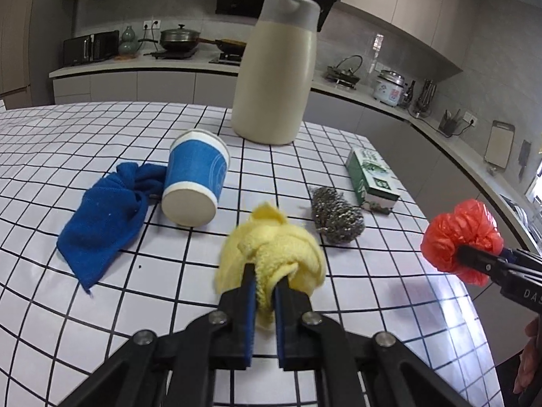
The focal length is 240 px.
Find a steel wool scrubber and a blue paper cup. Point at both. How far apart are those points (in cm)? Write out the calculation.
Steel wool scrubber: at (335, 214), depth ≈ 23.3 cm
Blue paper cup: at (195, 182), depth ≈ 19.8 cm
Offset in the image plane ≈ 13.4 cm
Depth offset = 23.3 - 19.8 = 3.5 cm
Total distance = √(offset in the image plane² + depth offset²) = √(13.4² + 3.5²) = 13.8 cm
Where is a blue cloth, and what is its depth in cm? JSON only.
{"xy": [108, 214], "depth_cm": 18.1}
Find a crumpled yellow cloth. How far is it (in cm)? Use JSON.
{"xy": [271, 249], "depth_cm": 11.6}
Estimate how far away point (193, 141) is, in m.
0.227
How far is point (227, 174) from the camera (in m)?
0.306
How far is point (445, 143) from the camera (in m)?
1.205
